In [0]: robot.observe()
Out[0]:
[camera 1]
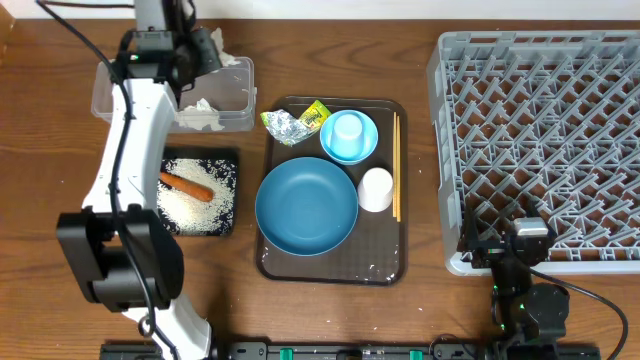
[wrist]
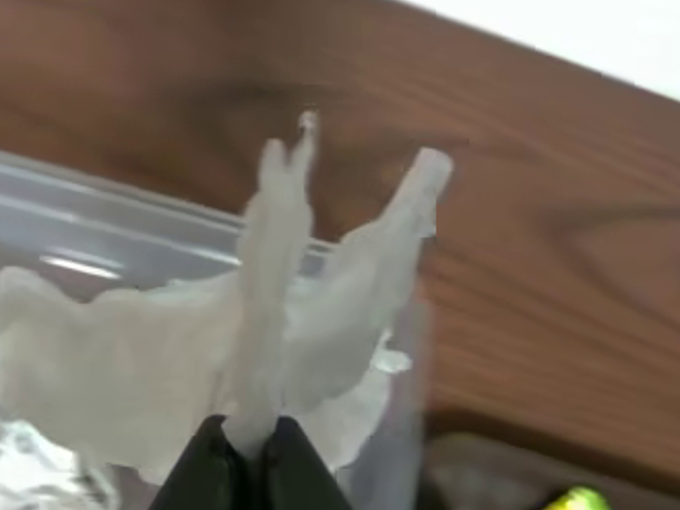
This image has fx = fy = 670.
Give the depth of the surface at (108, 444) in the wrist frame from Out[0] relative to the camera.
Depth: 22.7 cm.
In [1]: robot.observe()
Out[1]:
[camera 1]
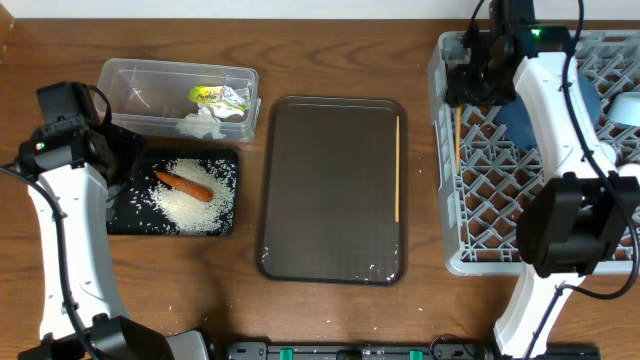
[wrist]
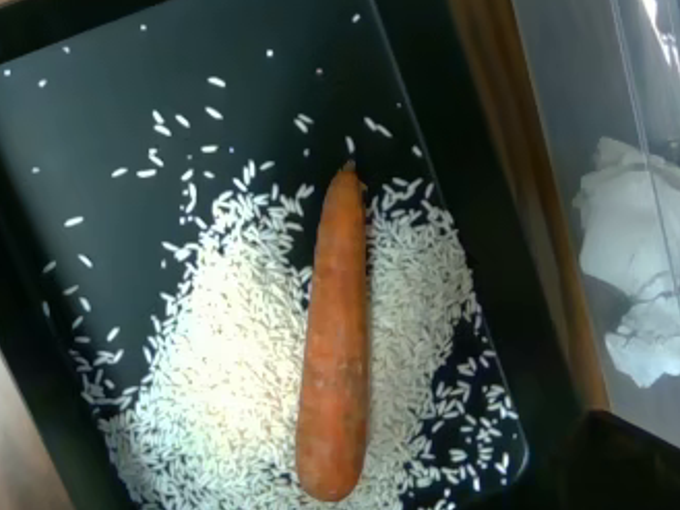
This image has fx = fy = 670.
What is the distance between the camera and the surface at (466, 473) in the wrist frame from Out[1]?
31.4 cm or so.
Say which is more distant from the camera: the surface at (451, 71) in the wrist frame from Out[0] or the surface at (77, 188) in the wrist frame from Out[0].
The surface at (451, 71) in the wrist frame from Out[0] is deeper.
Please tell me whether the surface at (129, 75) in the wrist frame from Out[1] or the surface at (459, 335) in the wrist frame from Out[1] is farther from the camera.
That would be the surface at (459, 335) in the wrist frame from Out[1].
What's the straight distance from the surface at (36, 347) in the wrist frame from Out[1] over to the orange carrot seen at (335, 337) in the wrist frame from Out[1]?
Close to 11.4 cm.
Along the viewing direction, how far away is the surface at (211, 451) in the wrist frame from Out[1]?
27.8 cm, roughly.
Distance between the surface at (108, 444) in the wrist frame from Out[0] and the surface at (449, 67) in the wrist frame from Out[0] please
They're about 26.0 cm apart.
